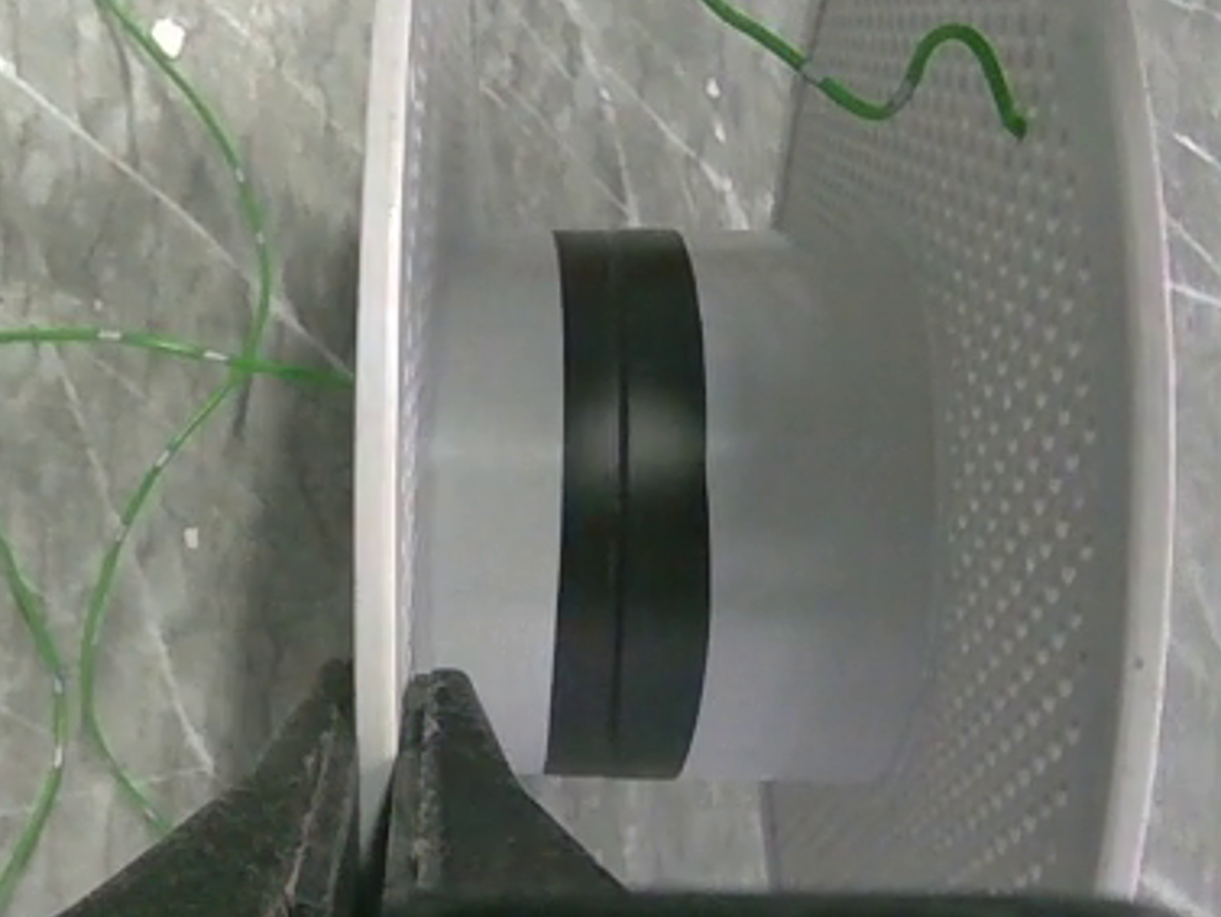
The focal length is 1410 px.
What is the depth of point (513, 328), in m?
0.179
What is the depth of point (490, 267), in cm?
18.4
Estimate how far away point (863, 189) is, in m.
0.184
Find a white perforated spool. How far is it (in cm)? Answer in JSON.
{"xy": [1025, 218], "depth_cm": 14.0}
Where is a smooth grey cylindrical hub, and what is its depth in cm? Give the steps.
Position in the image: (672, 396)
Edges: (669, 775), (679, 234)
Size in pixels = √((679 - 669)² + (775 - 234)²) = 541 px
Actual size ≈ 7.3 cm
Depth = focal length × actual size / size in pixels = 1410 × 7.3 / 541 = 19.0 cm
